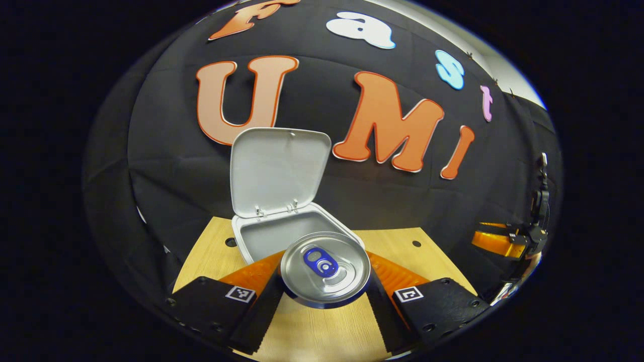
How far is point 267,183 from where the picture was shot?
301mm

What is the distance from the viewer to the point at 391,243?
2.194 feet

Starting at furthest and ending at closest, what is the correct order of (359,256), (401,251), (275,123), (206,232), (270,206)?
(401,251)
(206,232)
(275,123)
(270,206)
(359,256)

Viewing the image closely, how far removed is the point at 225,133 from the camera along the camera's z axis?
0.389 meters

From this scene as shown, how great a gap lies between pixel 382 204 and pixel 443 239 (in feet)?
2.481

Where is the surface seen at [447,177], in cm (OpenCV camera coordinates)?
(59.6, -4.4, 59.0)

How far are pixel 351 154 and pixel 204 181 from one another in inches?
20.41

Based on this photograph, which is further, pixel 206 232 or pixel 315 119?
pixel 206 232

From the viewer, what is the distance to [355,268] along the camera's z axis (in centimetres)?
10.6

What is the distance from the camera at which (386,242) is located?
0.679 metres

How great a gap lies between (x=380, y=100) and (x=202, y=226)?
0.908 m

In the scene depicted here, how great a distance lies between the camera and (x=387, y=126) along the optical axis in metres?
0.422

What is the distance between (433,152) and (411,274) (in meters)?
0.592

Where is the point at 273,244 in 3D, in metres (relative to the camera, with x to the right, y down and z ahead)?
(-0.129, 0.184, 0.401)

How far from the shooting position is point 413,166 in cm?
52.0

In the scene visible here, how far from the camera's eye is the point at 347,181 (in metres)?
0.533

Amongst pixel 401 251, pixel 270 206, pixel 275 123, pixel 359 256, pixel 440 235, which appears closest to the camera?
pixel 359 256

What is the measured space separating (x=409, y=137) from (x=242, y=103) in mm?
517

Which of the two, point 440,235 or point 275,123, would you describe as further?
point 440,235

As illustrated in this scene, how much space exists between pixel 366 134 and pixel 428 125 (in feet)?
0.802

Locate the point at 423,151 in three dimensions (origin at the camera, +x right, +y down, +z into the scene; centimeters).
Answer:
(37.1, -13.9, 48.6)

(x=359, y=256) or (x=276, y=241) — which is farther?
(x=276, y=241)

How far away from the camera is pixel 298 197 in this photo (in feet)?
1.219
